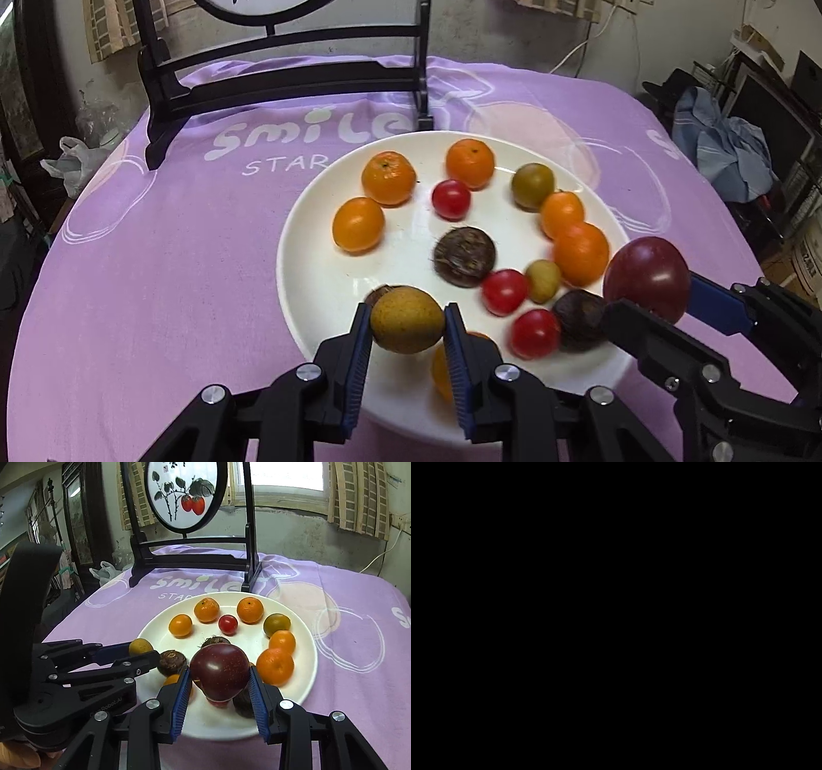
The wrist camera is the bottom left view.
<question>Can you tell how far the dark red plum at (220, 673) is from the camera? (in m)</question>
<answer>approximately 0.100 meters</answer>
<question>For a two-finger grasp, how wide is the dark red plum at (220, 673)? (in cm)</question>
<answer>approximately 3.5 centimeters</answer>
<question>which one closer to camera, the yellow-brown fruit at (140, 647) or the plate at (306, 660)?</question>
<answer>the yellow-brown fruit</answer>
